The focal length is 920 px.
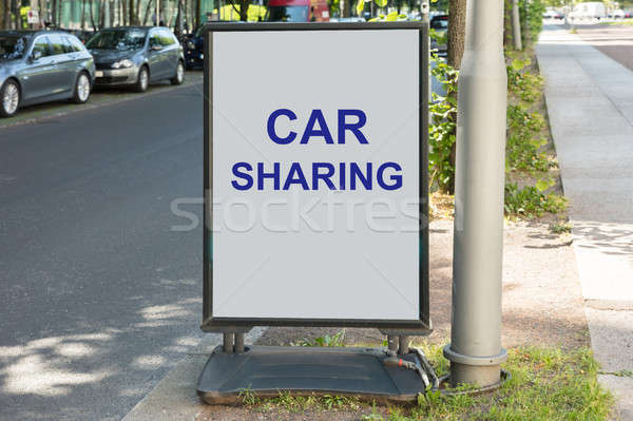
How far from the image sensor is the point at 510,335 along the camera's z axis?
516cm

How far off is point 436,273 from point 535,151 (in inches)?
124

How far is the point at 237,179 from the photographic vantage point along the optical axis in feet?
14.2

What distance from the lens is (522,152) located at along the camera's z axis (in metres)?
9.20

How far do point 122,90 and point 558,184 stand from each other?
1705 cm

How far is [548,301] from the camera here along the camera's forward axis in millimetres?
5844

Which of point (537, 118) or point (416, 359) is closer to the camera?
point (416, 359)

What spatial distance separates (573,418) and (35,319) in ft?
10.8

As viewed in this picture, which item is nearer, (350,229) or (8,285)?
(350,229)

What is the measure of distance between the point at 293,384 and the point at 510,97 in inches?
470

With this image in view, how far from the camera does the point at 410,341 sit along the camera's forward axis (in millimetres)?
5059

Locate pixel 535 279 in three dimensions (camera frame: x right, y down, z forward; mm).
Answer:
(1522, 477, 6426)

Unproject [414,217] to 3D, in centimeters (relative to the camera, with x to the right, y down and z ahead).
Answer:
(45, 3, 429)

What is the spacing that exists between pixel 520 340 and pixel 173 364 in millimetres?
1879

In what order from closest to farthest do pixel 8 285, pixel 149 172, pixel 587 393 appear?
pixel 587 393 → pixel 8 285 → pixel 149 172

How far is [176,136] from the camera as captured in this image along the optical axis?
15102 millimetres

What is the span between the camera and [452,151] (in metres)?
8.83

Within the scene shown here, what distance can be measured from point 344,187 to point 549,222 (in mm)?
4410

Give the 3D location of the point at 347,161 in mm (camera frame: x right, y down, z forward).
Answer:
(145, -226, 4297)

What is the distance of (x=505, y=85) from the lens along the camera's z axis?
13.5 feet

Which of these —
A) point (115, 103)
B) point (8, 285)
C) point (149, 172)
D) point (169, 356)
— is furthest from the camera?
point (115, 103)

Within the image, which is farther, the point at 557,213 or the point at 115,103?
the point at 115,103

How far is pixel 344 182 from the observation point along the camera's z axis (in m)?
4.32
